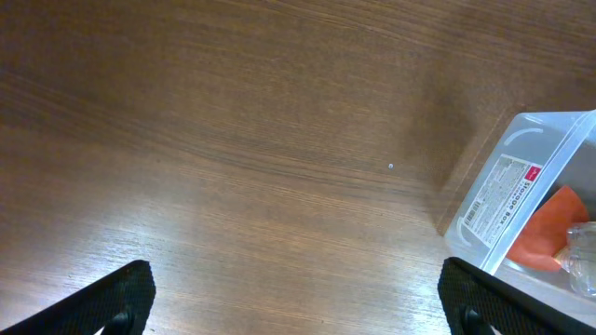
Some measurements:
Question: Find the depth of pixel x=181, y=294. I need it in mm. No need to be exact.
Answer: 377 millimeters

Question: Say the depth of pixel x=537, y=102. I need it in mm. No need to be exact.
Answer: 309 millimeters

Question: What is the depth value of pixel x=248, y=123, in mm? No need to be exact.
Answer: 323 millimeters

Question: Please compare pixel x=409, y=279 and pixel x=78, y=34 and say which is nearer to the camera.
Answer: pixel x=78, y=34

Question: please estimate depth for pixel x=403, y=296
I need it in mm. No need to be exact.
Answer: 368 millimeters

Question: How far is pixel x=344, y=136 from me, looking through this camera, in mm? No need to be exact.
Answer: 323 millimeters

